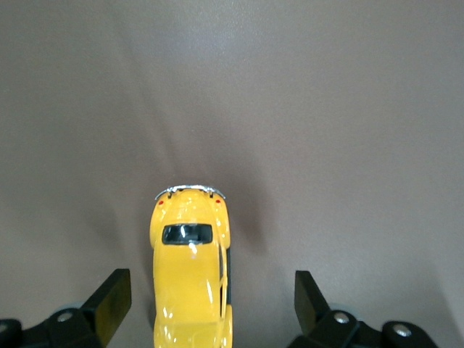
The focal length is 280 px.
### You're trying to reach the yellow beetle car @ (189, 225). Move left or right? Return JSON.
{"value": "left"}

